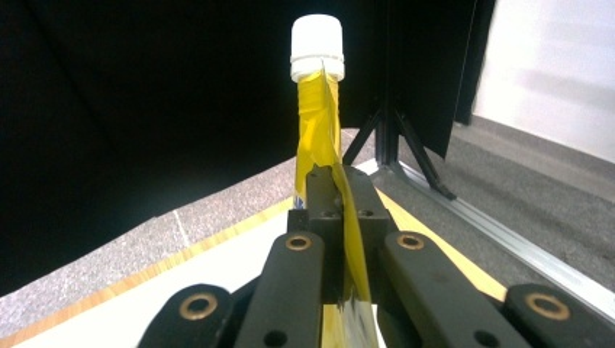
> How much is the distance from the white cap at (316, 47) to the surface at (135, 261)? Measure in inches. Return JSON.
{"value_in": 54.0}
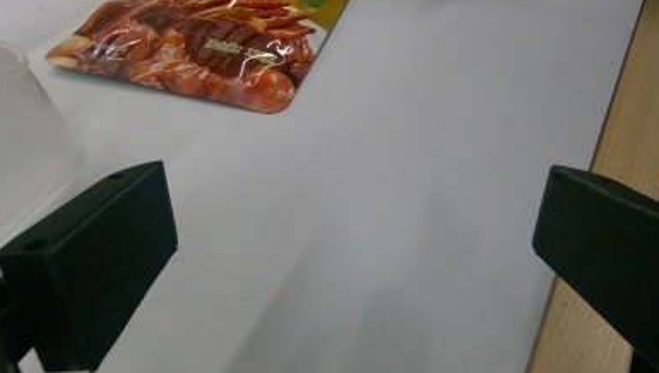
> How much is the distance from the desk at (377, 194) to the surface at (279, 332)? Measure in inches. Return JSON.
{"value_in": 2.7}
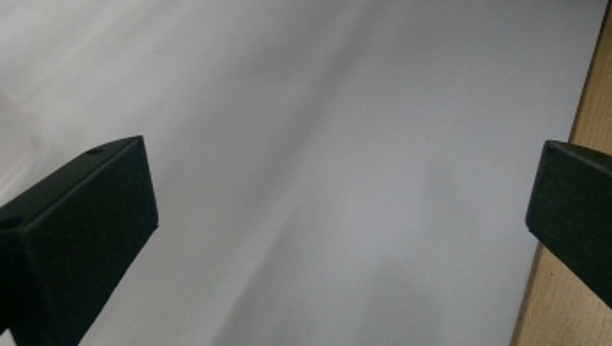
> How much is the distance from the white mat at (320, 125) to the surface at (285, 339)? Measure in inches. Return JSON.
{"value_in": 3.5}
